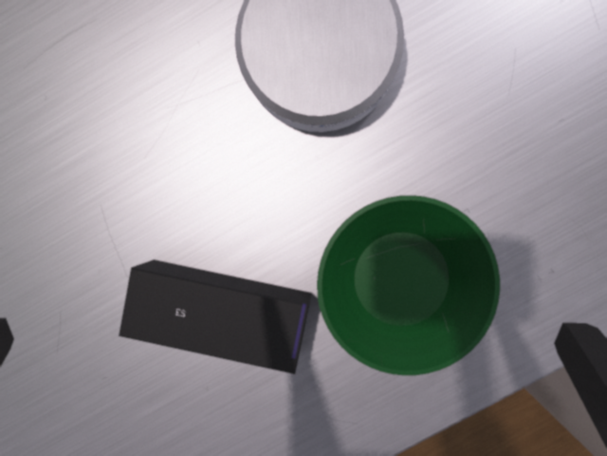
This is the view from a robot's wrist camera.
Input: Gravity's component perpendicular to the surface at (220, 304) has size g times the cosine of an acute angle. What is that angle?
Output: About 0°.
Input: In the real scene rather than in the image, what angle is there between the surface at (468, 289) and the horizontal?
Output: About 52°.
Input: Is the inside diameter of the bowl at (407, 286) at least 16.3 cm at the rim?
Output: No.
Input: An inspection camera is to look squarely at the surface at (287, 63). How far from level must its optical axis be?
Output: About 90°.
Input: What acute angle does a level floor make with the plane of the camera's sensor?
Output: About 4°.
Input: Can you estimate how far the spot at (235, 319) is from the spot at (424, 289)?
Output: About 10.7 cm.
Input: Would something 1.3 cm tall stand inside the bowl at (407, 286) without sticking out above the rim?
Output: Yes.
